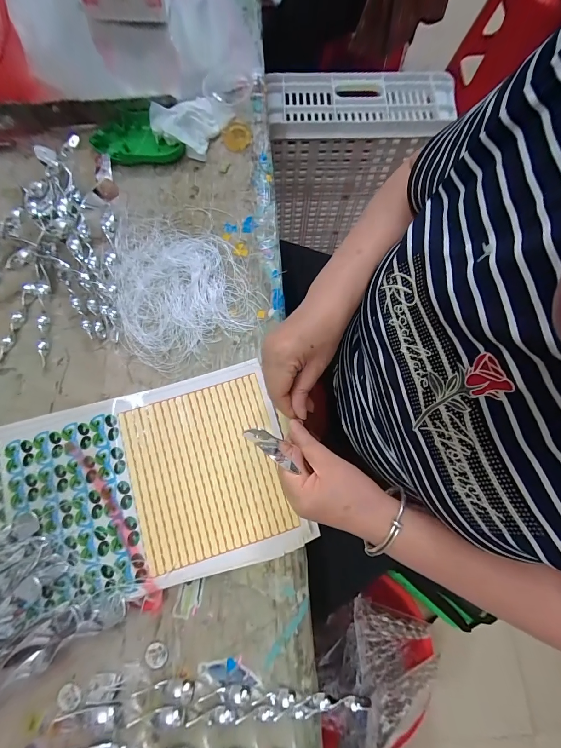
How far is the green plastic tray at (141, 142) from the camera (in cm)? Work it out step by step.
Opposite edges: (91, 144), (184, 144)
Physical span ~ 14.1 cm
Span in pixels = 184 - 91 = 93 px
Focal length ~ 310 px
Depth = focal length * physical span / span in pixels = 310 * 14.1 / 93 = 47.0 cm
